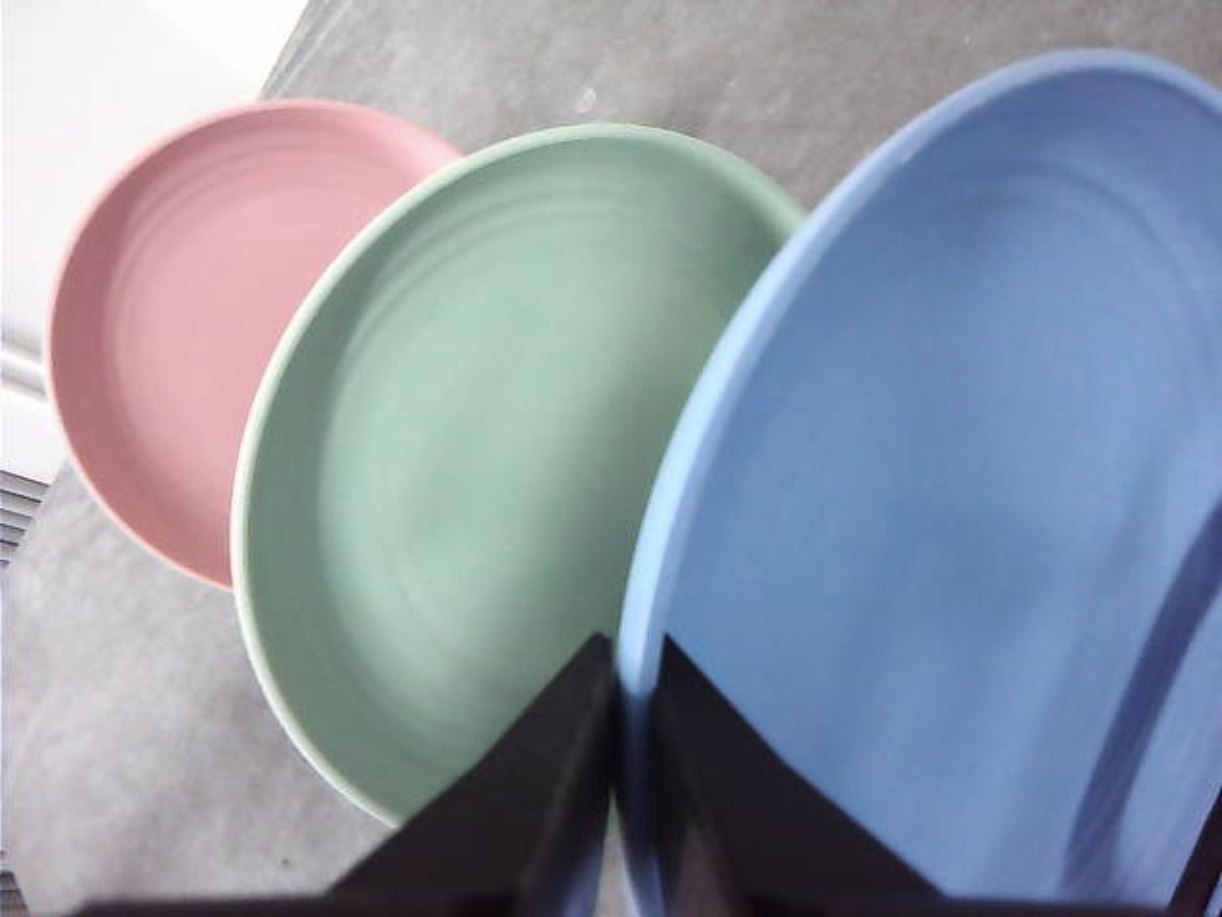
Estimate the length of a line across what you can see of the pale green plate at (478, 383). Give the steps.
Real span: about 17.0 cm
Edges: (320, 769), (608, 127)
Span in pixels = sqrt((608 - 320)^2 + (769 - 127)^2) = 704 px
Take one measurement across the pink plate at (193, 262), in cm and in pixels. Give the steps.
Real span: about 17.0 cm
Edges: (103, 502), (318, 102)
Span in pixels = sqrt((318 - 103)^2 + (502 - 102)^2) = 454 px
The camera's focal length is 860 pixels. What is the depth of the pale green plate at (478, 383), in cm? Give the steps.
Depth = focal length * real span / span in pixels = 860 * 17.0 / 704 = 20.8 cm
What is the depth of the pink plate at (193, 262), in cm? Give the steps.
Depth = focal length * real span / span in pixels = 860 * 17.0 / 454 = 32.2 cm
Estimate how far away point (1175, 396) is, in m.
0.18
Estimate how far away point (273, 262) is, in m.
0.35
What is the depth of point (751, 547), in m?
0.14
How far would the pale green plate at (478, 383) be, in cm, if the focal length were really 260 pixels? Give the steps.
Depth = focal length * real span / span in pixels = 260 * 17.0 / 704 = 6.3 cm
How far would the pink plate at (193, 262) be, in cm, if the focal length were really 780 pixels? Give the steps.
Depth = focal length * real span / span in pixels = 780 * 17.0 / 454 = 29.2 cm
